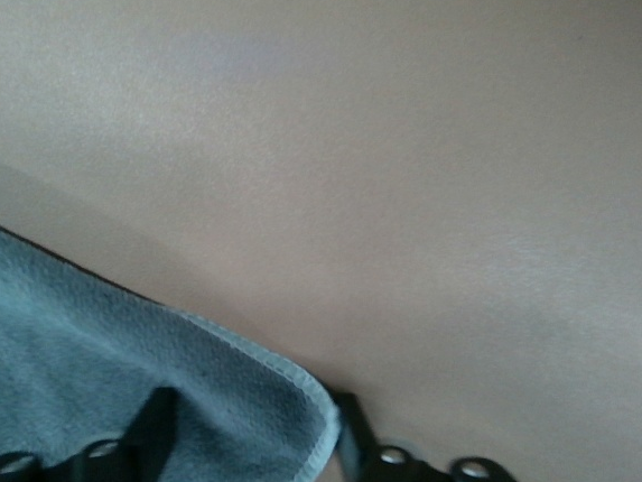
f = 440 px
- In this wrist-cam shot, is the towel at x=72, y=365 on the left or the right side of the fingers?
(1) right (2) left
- (2)
